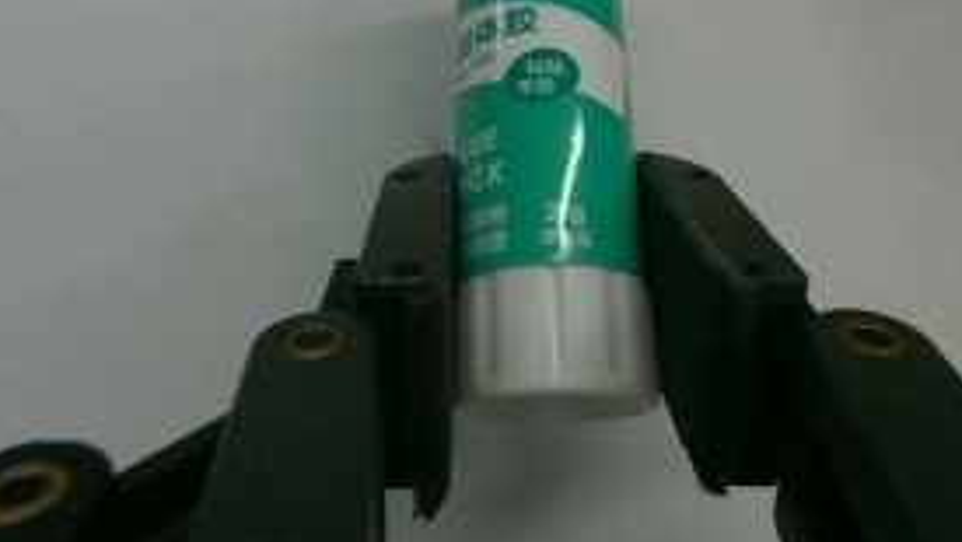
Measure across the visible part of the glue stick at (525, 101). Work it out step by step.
Real size ≈ 2.0 cm
Endpoints: (455, 102), (627, 100)
Size in the image = √((627 − 455)² + (102 − 100)²) = 172 px
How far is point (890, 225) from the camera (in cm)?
15.2
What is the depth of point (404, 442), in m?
0.072
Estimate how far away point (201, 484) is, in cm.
6.6
